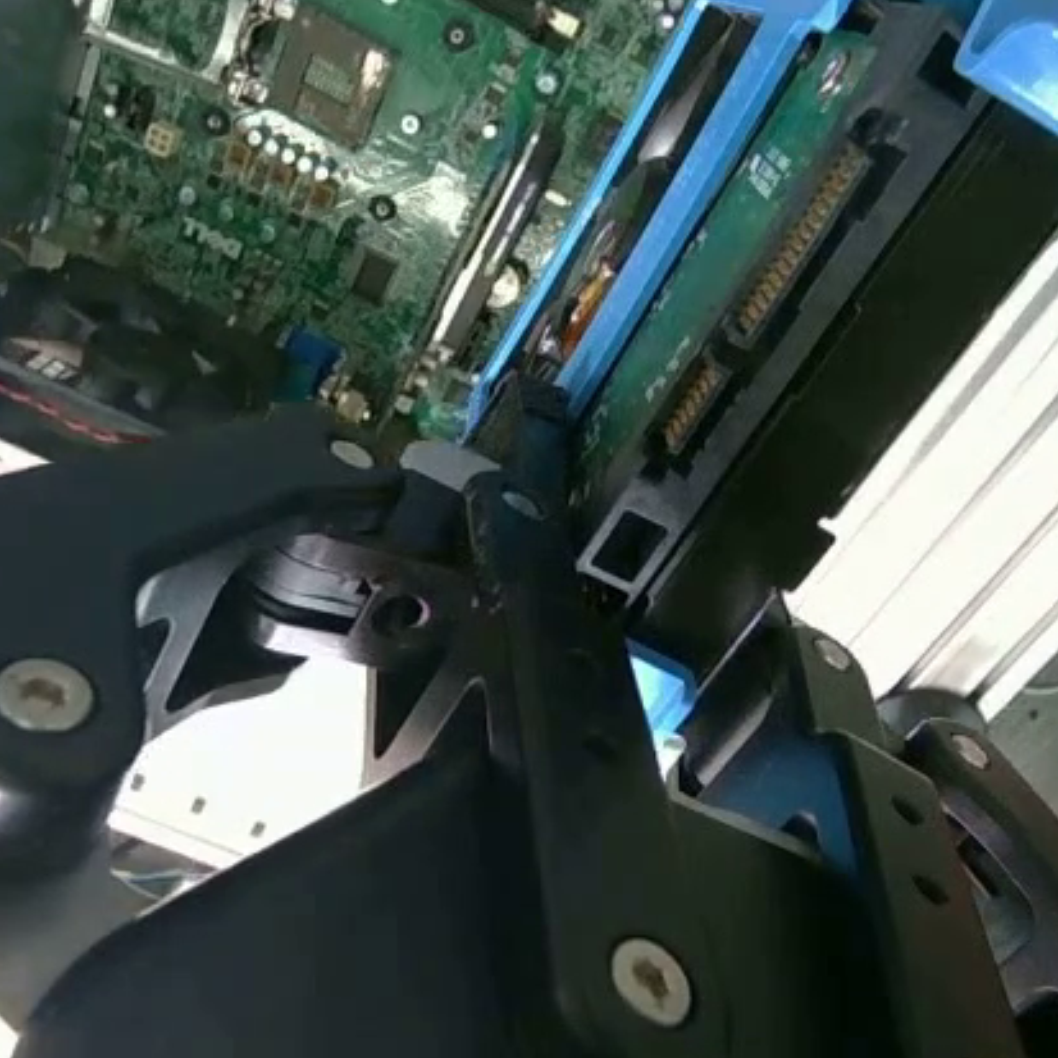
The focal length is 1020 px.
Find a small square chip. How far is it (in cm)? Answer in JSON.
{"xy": [331, 83], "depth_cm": 40.1}
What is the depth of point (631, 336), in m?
0.149
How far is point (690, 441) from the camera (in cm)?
12.1
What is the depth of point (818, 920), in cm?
8.4
